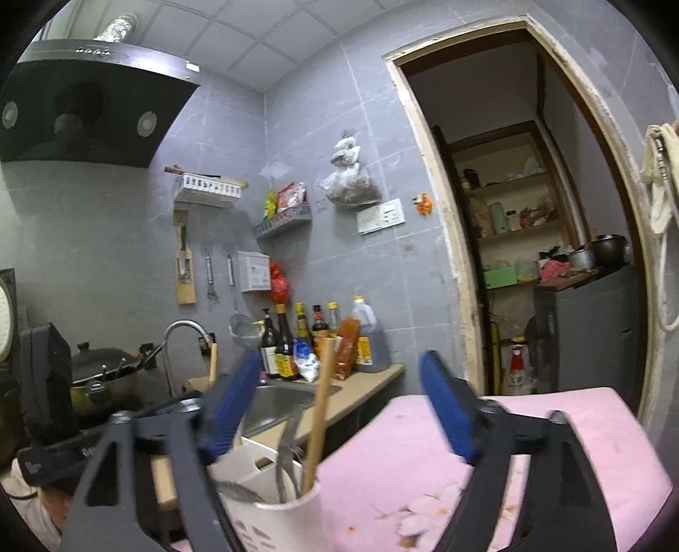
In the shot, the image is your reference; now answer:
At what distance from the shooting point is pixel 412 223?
806 mm

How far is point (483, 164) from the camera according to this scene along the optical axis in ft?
5.68

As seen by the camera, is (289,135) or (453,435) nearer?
(453,435)

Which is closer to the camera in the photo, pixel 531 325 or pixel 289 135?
pixel 289 135

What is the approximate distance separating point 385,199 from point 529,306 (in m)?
1.51

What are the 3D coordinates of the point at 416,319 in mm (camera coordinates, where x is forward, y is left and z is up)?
(810, -255, -116)

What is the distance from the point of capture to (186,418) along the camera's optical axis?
6.9 cm

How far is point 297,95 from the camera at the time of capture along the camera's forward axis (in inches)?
43.13

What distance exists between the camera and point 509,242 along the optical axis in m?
1.67

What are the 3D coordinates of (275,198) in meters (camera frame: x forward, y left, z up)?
(1.081, 0.267, 0.371)

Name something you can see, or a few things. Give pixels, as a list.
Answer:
- thicker round wooden handle (320, 406)
- pink mat (555, 404)

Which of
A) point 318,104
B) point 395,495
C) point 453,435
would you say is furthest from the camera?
point 318,104

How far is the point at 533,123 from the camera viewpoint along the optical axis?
130.9 centimetres

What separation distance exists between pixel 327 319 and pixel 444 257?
0.50 m

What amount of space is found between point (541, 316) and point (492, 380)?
22.07 inches

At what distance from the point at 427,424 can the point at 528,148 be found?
86.82 inches

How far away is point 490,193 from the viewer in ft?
5.62

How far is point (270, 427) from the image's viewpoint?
48.1 centimetres
